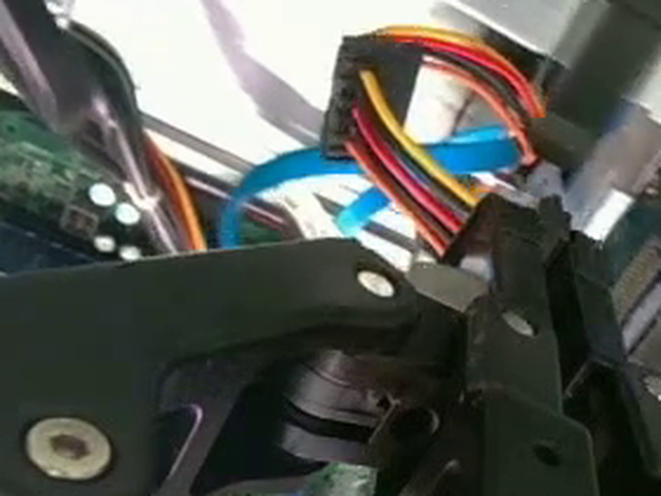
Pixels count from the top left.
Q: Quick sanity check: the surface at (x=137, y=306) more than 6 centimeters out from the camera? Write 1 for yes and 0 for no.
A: 1
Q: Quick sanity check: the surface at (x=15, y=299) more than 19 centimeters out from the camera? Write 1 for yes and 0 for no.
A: 0
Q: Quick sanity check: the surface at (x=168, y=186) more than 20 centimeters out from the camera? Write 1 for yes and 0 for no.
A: 1
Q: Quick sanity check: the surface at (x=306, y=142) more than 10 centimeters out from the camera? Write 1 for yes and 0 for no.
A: 1
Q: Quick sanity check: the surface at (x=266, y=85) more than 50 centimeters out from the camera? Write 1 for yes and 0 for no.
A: 0
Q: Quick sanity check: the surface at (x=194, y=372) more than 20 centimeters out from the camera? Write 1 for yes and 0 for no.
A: 0
